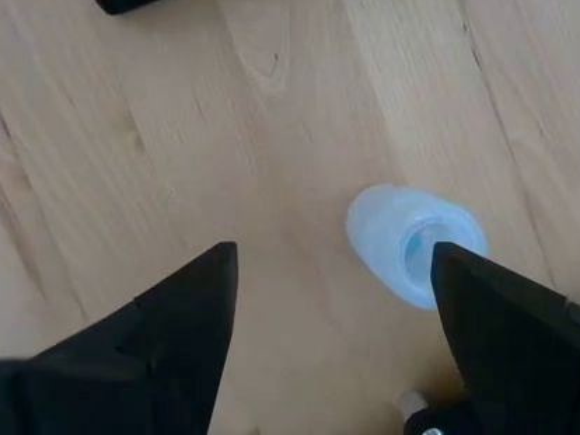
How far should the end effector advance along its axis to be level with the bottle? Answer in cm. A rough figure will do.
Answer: 3
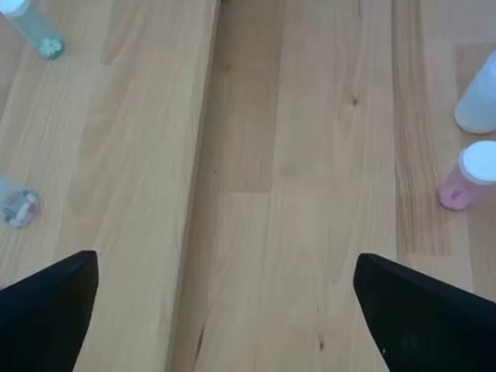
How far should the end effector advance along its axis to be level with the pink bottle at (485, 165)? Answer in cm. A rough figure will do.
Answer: 13
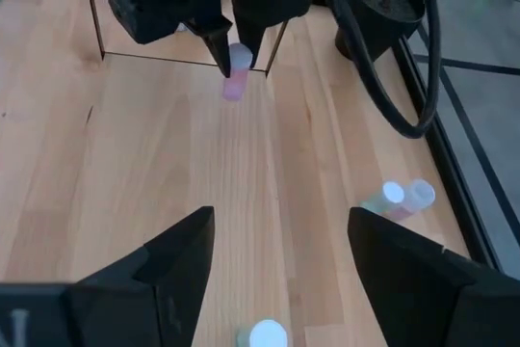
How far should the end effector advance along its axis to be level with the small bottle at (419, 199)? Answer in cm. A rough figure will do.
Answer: 23
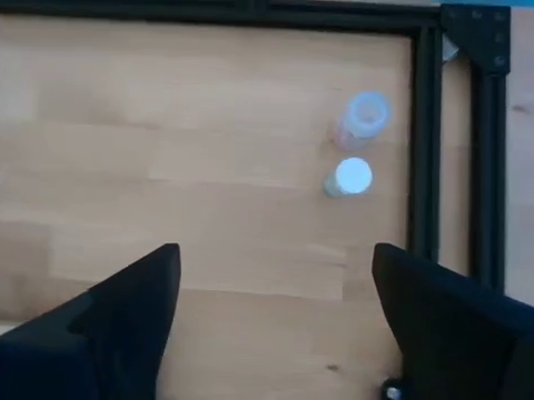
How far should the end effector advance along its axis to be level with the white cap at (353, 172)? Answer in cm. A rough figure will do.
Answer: 15
